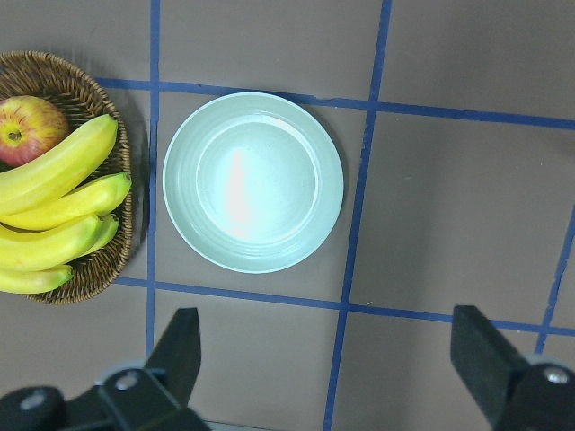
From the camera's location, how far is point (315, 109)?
1.485 ft

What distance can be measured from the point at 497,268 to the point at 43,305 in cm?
56.0

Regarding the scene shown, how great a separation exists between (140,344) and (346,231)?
0.992ft

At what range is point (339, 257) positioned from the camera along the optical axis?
0.49m

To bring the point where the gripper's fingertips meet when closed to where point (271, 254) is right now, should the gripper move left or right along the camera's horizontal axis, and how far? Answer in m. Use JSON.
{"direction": "left", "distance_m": 0.038}

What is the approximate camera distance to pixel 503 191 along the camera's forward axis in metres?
0.46

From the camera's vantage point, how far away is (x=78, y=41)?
453 millimetres

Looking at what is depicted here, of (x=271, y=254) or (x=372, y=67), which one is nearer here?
(x=372, y=67)

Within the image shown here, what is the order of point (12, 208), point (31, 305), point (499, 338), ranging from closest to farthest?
point (499, 338) < point (12, 208) < point (31, 305)

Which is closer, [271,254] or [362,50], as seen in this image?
[362,50]

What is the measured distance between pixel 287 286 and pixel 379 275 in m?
0.11

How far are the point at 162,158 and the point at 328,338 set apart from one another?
0.29 m

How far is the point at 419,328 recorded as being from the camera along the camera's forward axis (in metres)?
0.51

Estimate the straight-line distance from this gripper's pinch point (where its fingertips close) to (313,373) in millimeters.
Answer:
408

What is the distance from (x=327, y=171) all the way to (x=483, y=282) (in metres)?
0.23

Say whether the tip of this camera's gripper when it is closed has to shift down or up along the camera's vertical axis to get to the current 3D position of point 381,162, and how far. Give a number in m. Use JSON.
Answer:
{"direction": "up", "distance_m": 0.095}

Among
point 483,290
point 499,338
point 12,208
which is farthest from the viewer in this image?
point 483,290

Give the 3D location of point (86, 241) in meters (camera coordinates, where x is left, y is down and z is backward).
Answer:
(0.210, 0.027, -0.422)

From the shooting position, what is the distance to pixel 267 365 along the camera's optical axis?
53.4cm

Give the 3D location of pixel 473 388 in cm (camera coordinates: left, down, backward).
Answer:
(-5.4, 5.3, -12.6)

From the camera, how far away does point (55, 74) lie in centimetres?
44.0

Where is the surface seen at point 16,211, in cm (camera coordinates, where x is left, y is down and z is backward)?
(27.6, -0.3, -41.5)

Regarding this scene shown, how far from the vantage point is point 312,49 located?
0.44 metres

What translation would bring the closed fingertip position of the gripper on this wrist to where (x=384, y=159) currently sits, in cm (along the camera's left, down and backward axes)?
(-8.7, -9.9, -30.1)

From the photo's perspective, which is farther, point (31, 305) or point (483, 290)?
point (31, 305)

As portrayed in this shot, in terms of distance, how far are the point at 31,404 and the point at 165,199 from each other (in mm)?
383

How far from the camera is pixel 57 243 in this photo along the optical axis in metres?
0.42
